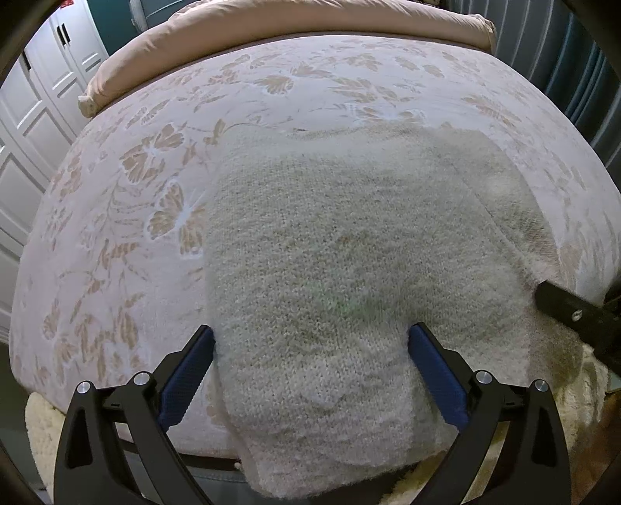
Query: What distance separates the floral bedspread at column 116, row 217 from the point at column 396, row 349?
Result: Approximately 32.5 cm
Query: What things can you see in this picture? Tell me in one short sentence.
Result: A knitted pale cloth lies on a patterned bed, with a rolled-up bundle at the far end, white cabinet doors, a grey-blue curtain and black gripper parts around it.
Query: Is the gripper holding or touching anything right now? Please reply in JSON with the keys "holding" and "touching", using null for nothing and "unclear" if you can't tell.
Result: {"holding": null, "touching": "unclear"}
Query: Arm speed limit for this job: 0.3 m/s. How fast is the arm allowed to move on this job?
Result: At most 0.3 m/s
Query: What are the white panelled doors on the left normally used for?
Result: Closing off a cupboard or wardrobe
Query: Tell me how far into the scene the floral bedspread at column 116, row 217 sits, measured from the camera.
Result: Approximately 22.6 cm
